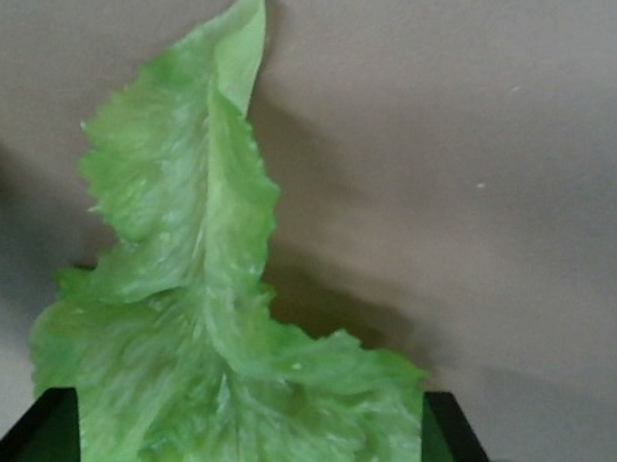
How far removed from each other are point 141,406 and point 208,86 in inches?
3.71

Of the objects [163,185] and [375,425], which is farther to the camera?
[375,425]

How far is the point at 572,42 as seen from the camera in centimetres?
13.3

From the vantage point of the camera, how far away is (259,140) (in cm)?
15.6

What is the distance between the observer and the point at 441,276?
16.3 centimetres

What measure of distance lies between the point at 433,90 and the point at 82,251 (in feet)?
0.370

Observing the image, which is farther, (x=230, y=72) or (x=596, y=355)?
(x=596, y=355)

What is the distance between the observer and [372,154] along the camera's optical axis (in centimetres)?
15.2

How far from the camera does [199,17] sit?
0.479 ft

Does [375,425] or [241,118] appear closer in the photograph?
[241,118]

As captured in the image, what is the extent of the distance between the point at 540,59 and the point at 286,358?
0.306ft

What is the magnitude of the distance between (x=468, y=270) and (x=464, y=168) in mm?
28

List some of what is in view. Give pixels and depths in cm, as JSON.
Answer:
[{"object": "green lettuce leaf", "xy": [206, 372], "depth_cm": 17.5}]

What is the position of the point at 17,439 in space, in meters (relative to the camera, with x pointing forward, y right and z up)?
(0.126, -0.060, -0.043)

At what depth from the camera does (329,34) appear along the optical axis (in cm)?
14.2

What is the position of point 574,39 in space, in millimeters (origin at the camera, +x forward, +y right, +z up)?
(133, 60, 43)

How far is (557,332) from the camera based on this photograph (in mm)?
163

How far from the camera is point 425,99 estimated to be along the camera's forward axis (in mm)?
144
